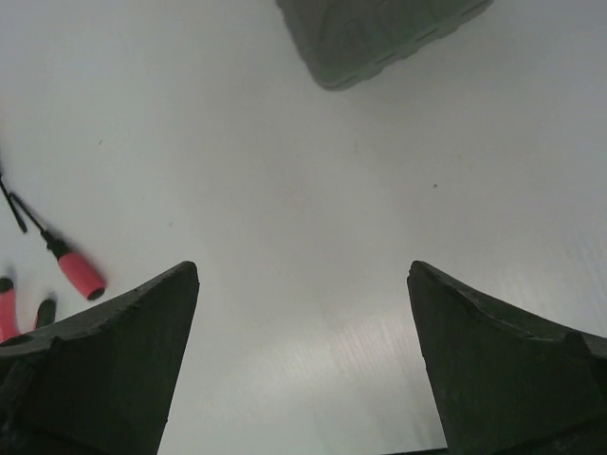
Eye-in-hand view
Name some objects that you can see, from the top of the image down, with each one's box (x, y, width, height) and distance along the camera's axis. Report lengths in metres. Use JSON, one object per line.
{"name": "red screwdriver", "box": [9, 192, 97, 109], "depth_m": 0.379}
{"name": "red and black pliers", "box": [0, 277, 56, 65], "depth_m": 0.416}

